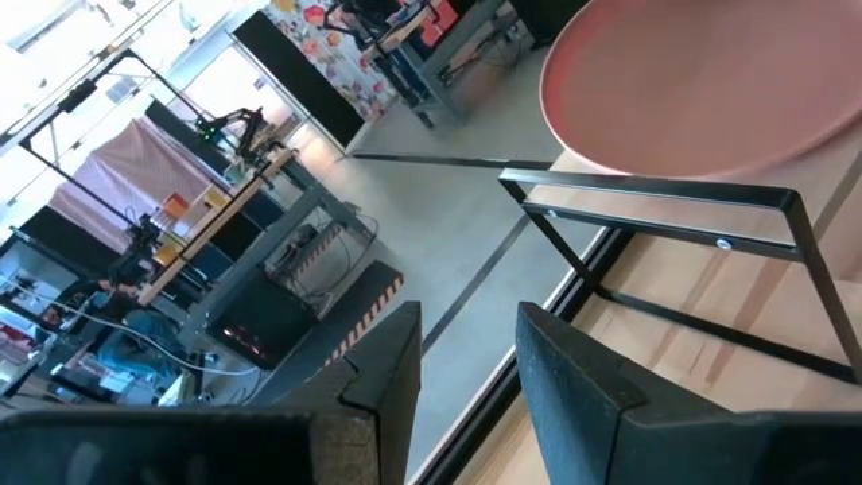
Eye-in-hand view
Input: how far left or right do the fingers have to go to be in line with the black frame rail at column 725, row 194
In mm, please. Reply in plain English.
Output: The side offset from the fingertips to the black frame rail at column 725, row 194 works out to 125mm to the right.
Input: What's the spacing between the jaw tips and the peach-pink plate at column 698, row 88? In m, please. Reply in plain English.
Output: The peach-pink plate at column 698, row 88 lies roughly 0.285m from the fingertips.
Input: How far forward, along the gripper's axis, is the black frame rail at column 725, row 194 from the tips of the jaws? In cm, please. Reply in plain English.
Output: Counting only the direction the gripper points, the black frame rail at column 725, row 194 is ahead of the jaw tips by 10.1cm.
